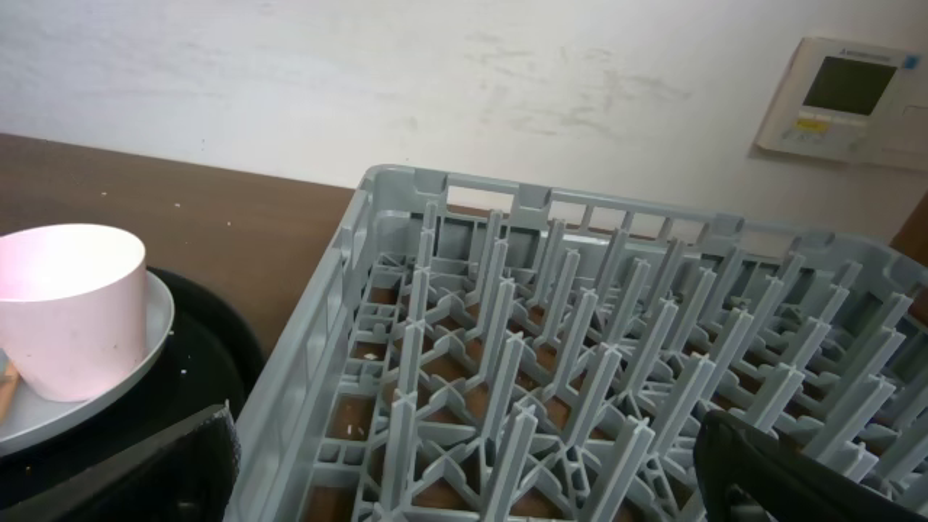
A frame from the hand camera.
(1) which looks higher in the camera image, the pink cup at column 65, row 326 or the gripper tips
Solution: The pink cup at column 65, row 326 is higher in the camera image.
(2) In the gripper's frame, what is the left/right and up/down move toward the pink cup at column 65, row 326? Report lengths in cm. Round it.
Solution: It's 20 cm left and 6 cm down.
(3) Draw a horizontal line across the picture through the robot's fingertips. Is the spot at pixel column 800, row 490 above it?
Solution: No.
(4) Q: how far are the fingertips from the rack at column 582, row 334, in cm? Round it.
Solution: 25 cm in a straight line.
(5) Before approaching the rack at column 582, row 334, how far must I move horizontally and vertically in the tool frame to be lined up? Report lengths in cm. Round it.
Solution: You'd move 8 cm right and 11 cm down.
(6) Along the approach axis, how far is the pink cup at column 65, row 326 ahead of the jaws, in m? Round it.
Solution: Still 0.13 m.
